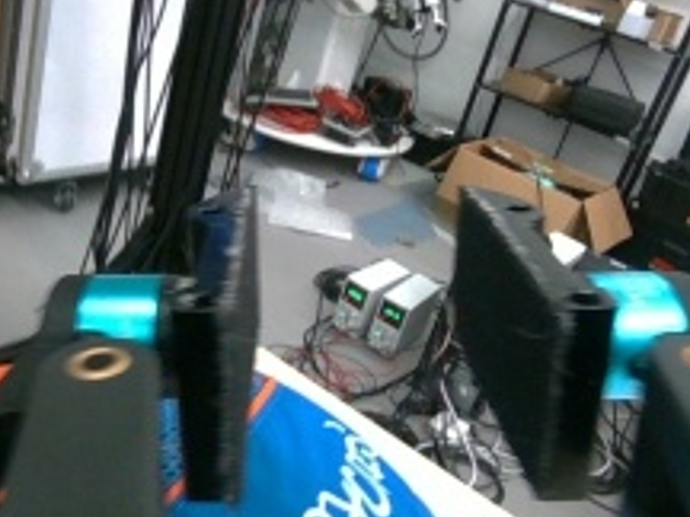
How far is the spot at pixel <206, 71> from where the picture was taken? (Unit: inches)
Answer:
50 in, roughly.
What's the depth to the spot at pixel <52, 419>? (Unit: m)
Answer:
Somewhere near 0.06 m.
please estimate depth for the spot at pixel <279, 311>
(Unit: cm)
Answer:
Roughly 189 cm from the viewpoint.
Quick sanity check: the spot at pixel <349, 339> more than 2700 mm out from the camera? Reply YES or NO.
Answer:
NO
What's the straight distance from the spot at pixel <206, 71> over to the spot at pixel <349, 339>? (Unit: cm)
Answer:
Approximately 84 cm.
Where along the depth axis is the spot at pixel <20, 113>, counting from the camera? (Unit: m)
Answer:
I'd estimate 1.71 m.
